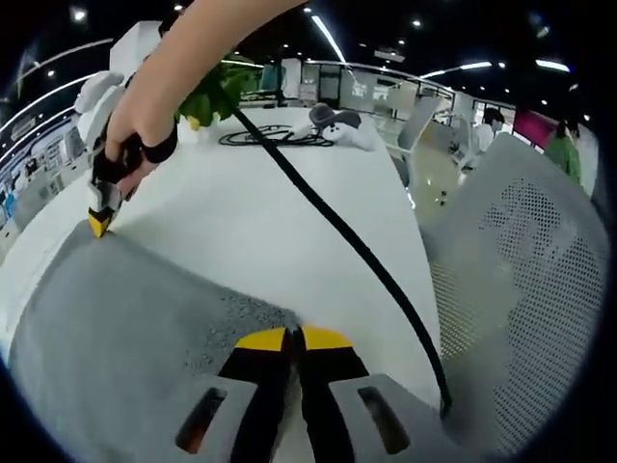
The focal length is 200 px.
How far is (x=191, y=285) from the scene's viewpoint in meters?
0.140

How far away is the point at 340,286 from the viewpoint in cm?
15.4

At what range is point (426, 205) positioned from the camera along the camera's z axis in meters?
1.906

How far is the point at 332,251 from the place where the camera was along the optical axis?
0.605 feet

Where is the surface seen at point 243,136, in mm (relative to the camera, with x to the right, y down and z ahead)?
(-172, -292, 540)

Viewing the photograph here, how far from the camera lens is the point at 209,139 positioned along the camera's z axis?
0.540 meters

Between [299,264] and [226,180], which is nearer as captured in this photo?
[299,264]

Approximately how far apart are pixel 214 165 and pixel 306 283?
0.311 m

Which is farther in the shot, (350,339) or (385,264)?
(385,264)

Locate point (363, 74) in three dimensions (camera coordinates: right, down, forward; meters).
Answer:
(1.793, -4.578, 4.296)

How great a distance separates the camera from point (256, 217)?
0.724 feet

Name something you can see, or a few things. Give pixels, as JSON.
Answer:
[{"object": "thick black cable", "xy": [337, 227]}]

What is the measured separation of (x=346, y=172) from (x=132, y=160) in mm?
315

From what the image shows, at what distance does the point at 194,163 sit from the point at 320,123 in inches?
13.53

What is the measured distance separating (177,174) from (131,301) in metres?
0.286

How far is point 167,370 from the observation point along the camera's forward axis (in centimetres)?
8.6

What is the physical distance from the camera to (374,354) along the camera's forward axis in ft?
0.361
